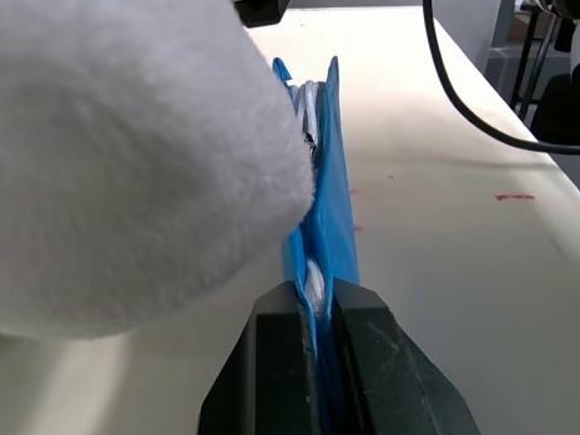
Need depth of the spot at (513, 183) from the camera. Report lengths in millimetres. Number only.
275
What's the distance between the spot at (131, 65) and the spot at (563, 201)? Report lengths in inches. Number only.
10.1
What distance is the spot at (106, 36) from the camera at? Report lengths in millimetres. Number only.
59
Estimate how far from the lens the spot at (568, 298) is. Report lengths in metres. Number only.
0.198
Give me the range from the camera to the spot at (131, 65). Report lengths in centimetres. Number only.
6.0
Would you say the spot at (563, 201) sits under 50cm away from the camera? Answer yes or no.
Yes
